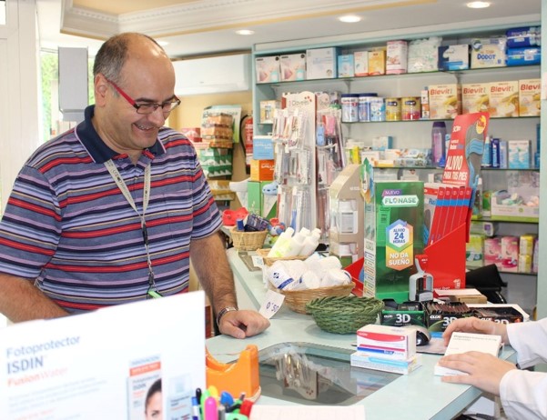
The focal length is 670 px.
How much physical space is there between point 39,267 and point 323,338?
0.91m

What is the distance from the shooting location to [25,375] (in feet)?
2.77

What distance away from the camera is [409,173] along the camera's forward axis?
20.2 feet

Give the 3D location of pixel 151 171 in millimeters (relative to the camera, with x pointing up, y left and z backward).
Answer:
(127, 401, -2193)

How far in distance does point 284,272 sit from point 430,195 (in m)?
0.75

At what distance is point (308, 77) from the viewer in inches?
267

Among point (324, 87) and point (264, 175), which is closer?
point (264, 175)

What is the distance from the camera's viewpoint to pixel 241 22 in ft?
21.2

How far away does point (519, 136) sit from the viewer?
232 inches

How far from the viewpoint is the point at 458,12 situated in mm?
5594

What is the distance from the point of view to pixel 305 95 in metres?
3.96

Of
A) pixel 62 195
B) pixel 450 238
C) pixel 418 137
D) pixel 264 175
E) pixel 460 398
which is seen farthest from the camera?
pixel 418 137

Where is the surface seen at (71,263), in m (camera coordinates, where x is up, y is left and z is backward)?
(-0.16, 0.62, -2.05)

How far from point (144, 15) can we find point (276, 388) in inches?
245

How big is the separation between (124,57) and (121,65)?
3 centimetres

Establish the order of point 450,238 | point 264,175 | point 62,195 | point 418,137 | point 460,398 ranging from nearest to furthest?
point 460,398
point 62,195
point 450,238
point 264,175
point 418,137

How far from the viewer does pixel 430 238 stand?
2713 millimetres

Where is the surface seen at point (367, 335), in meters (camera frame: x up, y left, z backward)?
(-0.35, -0.26, -1.87)

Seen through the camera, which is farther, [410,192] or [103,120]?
[410,192]

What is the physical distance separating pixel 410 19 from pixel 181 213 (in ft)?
14.1

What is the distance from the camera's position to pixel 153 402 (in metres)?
0.96

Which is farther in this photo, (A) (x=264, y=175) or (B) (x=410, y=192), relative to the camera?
(A) (x=264, y=175)

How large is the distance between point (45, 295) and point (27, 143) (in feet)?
13.9
